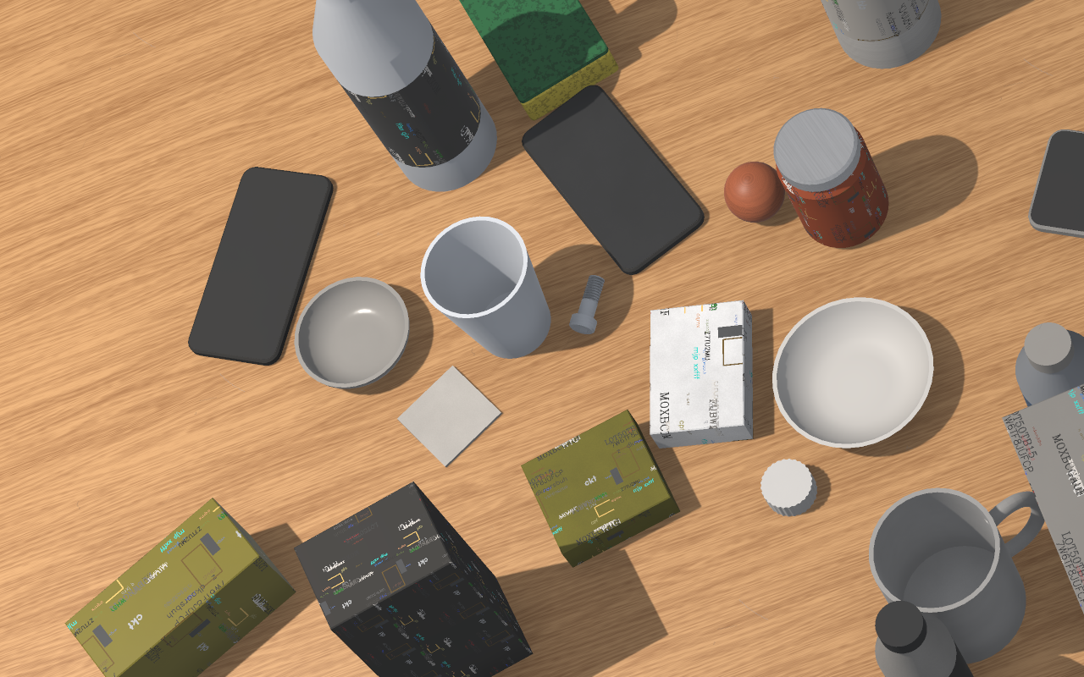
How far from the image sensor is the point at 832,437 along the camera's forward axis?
7.737 feet

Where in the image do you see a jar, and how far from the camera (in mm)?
[830,178], 2339 mm

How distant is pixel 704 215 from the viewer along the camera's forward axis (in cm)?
247.0

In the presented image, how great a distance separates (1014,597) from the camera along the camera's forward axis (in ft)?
7.383

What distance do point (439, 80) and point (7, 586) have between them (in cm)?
48.2

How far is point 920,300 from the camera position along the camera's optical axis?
2397mm

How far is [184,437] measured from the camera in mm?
2520

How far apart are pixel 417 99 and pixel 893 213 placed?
0.341 metres

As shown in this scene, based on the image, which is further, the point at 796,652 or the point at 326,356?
the point at 326,356

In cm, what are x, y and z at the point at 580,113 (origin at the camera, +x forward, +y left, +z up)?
(252.6, -2.8, 16.3)

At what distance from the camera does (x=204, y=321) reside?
254.6 cm

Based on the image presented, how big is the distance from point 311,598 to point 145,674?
129mm

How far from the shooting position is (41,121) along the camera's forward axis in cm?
267.0

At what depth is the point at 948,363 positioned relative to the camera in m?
2.372

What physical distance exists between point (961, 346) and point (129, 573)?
591mm

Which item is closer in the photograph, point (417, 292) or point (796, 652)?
point (796, 652)

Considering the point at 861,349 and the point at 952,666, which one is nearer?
the point at 952,666

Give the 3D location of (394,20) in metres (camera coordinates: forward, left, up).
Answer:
(2.367, 0.100, 0.216)
